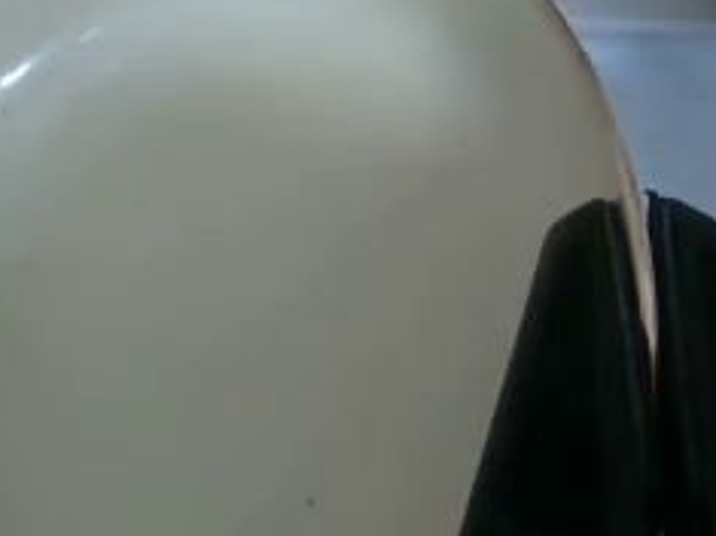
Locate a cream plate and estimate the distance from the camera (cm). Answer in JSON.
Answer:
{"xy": [141, 321], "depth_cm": 17.9}

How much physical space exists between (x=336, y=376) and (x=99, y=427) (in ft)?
0.134

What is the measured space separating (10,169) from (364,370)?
7.0 cm

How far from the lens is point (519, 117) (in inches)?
6.02

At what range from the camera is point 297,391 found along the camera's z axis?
16.9 cm

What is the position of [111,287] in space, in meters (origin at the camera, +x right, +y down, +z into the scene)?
(-0.040, 0.003, 0.181)

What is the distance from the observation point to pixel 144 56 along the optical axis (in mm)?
181

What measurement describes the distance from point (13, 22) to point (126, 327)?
5.4 centimetres

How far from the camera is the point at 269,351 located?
172 millimetres

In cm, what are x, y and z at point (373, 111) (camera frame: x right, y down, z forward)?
(0.3, -2.6, 16.8)

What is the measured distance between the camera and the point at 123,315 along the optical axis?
7.09 inches

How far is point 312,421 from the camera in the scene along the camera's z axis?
167 mm

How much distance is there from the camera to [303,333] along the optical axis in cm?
17.1

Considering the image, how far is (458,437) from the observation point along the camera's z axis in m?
0.155

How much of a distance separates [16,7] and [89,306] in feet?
0.167
